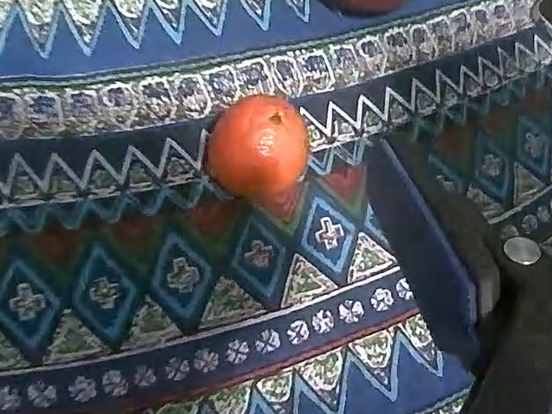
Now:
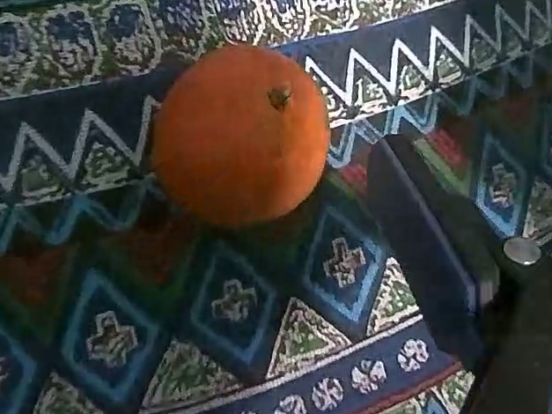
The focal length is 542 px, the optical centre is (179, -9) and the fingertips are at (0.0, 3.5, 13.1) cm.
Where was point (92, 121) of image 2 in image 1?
[171, 144]
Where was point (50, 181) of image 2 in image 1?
[146, 178]
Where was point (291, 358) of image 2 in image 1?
[297, 294]
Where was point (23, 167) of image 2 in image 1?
[130, 170]
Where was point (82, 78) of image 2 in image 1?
[164, 120]
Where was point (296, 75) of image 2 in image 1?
[288, 109]
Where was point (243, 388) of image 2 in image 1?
[266, 313]
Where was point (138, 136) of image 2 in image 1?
[198, 153]
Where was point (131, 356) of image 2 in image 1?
[195, 286]
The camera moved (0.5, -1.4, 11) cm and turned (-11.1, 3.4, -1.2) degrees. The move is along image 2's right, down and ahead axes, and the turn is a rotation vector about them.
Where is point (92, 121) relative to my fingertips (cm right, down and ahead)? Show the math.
In image 1: (171, 144)
Lens distortion: small
Without the rotation = (171, 144) rotated by (11.1, -3.4, 1.2) degrees = (137, 35)
Shift in y = 35 - 121 = -86 px
Pixels from centre = 35 - (-9) = 44 px
Depth = (focal length * move down - pixels from centre * move ahead) / shift = (542 * (-1.4) - 44 * 11) / (-86) = (-758.8 - 484) / (-86) = -1242.8 / (-86) = 14.5 cm
Right of the camera ≈ -2.4 cm
Down from the camera ≈ 3.6 cm
From the fingertips = (right, down, depth) - fingertips = (-2.4, 3.6, 14.5) - (0.0, 3.5, 13.1) = (-2.4, 0.1, 1.4) cm
Between the fingers? maybe
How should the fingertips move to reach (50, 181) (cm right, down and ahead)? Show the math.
In image 1: (146, 178)
Lens distortion: large, but it mostly cancels out here
Without the rotation = (146, 178) rotated by (11.1, -3.4, 1.2) degrees = (113, 66)
Shift in y = 66 - 181 = -115 px
Pixels from centre = 66 - (-9) = 75 px
Depth = (focal length * move down - pixels from centre * move ahead) / shift = (542 * (-1.4) - 75 * 11) / (-115) = (-758.8 - 825) / (-115) = -1583.8 / (-115) = 13.8 cm
Right of the camera ≈ -3.5 cm
Down from the camera ≈ 5.1 cm
From the fingertips = (right, down, depth) - fingertips = (-3.5, 5.1, 13.8) - (0.0, 3.5, 13.1) = (-3.5, 1.6, 0.7) cm
Between the fingers? maybe
